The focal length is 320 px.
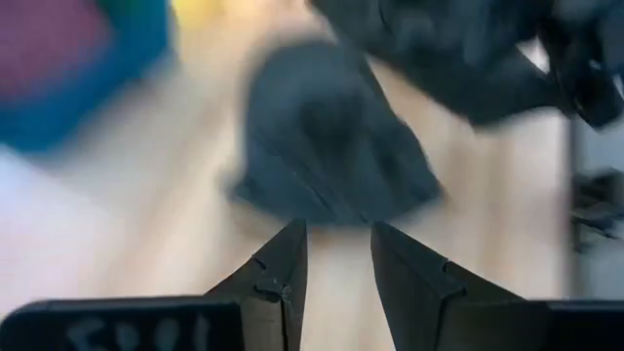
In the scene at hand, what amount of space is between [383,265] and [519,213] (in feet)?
0.958

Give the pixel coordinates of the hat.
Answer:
(327,136)

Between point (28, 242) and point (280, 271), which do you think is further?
point (28, 242)

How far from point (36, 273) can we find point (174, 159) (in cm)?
13.1

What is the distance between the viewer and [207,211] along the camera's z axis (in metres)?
0.273

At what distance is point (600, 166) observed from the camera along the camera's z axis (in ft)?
1.161

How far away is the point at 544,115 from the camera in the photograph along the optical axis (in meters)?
0.373

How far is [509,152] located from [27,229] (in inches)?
17.95

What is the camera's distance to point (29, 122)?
9.21 inches

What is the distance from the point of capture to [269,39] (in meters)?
0.357

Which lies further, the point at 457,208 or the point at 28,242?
the point at 457,208

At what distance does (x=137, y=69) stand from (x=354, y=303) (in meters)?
0.283

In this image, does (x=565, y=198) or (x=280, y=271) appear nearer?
(x=280, y=271)

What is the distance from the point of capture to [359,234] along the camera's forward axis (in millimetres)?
284

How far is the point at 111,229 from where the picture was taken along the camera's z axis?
0.255m

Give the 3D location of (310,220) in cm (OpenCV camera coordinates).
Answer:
(-0.4, 3.6, 26.7)

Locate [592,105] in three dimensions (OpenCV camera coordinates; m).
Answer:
(0.220, -0.058, 0.247)

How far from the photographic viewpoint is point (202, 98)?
1.032ft
